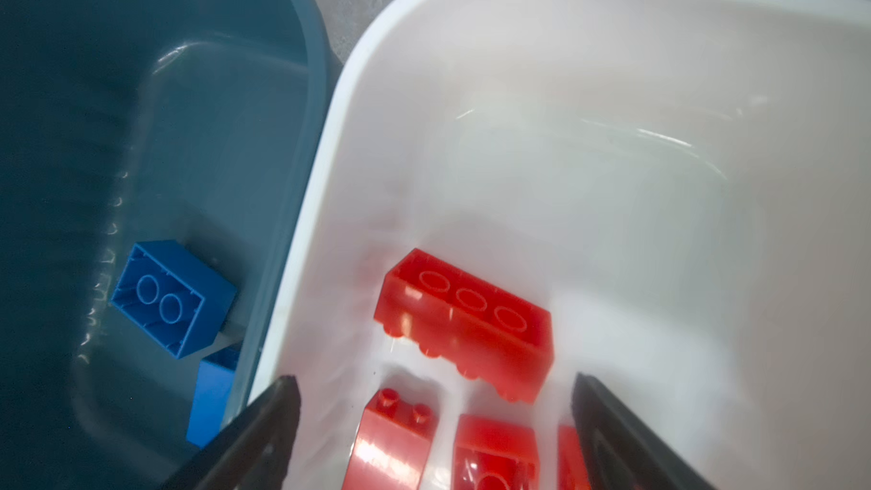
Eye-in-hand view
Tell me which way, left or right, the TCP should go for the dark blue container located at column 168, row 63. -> left
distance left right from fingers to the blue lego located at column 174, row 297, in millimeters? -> left: 123
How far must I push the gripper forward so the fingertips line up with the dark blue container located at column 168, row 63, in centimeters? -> 13.4
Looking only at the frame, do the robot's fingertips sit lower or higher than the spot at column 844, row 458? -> higher
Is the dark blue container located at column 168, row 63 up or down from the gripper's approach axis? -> up
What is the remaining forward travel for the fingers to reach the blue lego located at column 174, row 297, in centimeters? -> 5.9
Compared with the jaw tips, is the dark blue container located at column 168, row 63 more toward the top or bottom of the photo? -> top
